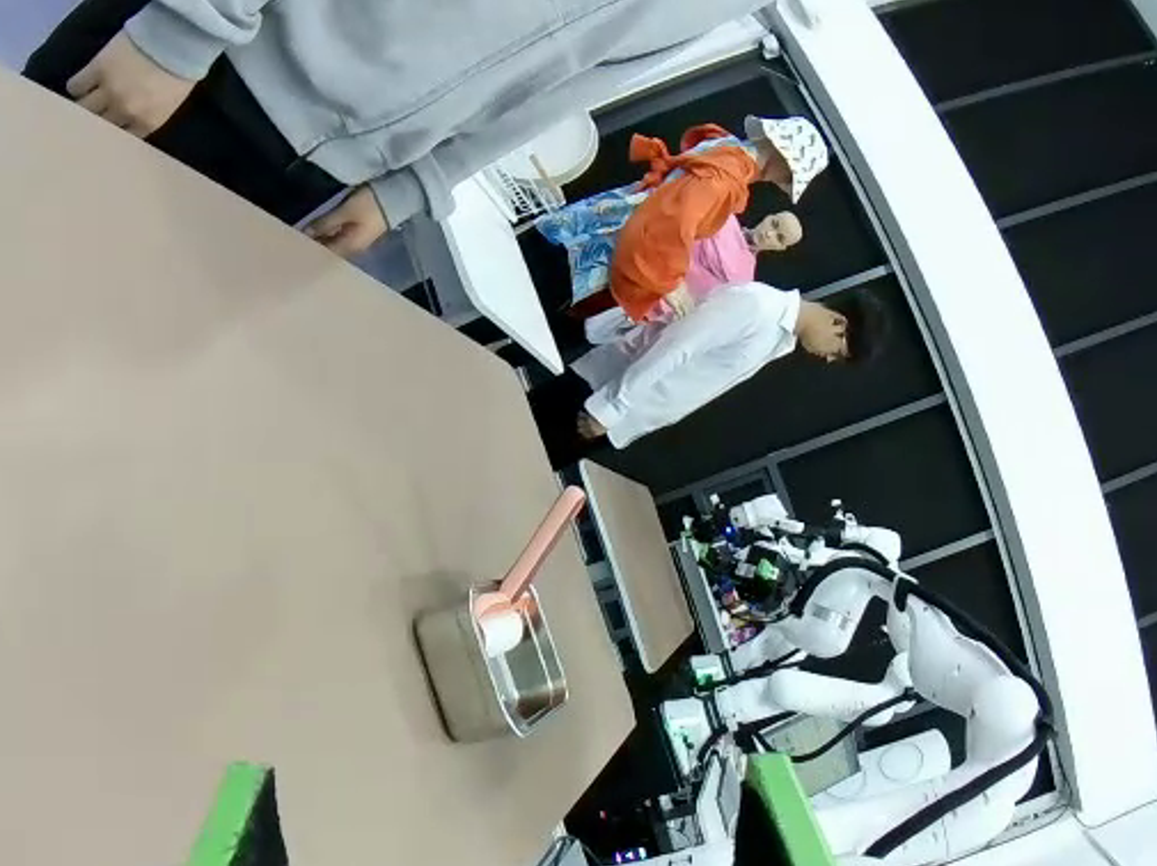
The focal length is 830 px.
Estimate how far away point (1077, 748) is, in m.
3.691
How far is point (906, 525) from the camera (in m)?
4.180
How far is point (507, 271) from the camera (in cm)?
158.8
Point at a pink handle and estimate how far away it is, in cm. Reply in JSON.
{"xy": [539, 553], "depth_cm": 68.2}
